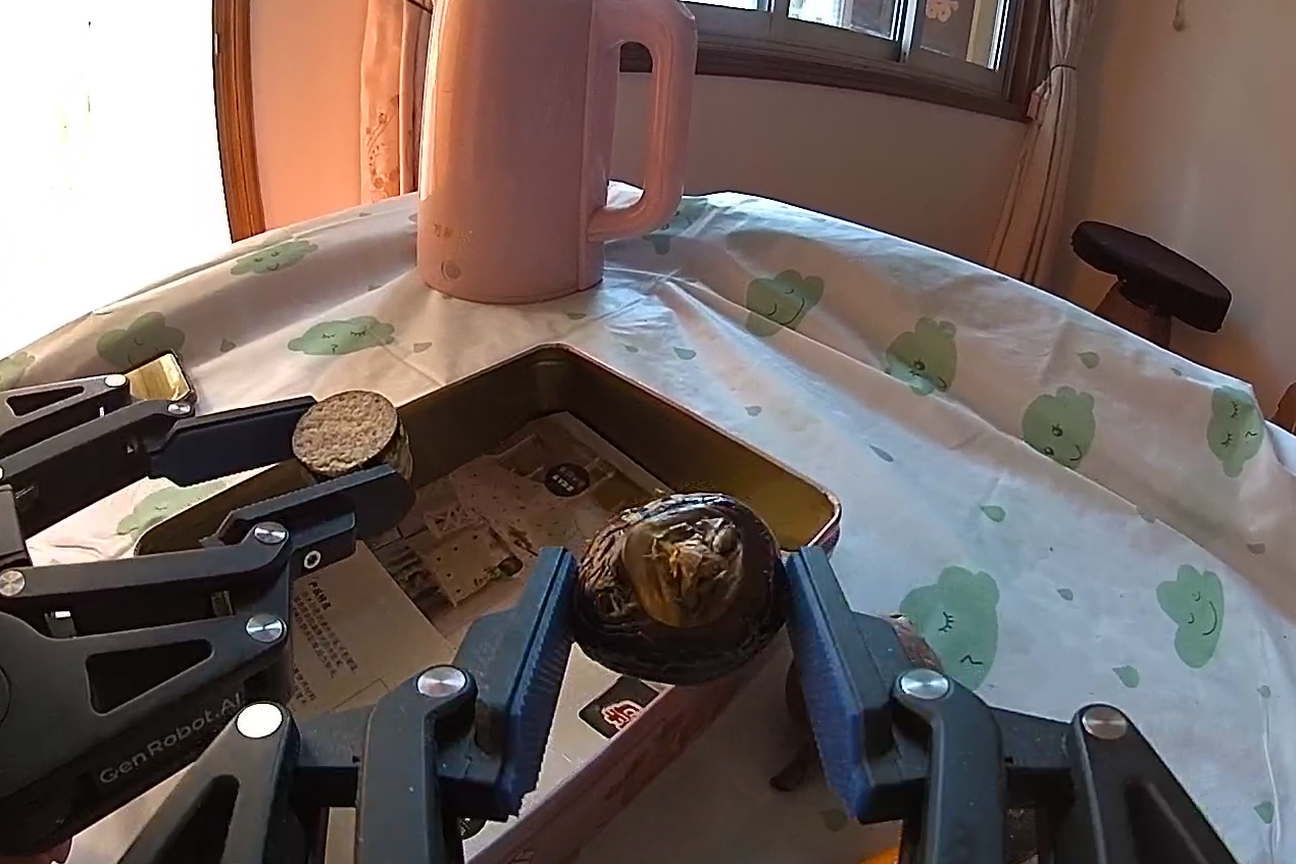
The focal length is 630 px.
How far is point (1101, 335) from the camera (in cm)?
32.1
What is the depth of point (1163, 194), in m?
1.736
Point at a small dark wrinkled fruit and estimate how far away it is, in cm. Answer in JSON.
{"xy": [678, 597], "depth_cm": 10.2}
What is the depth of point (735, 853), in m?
0.142
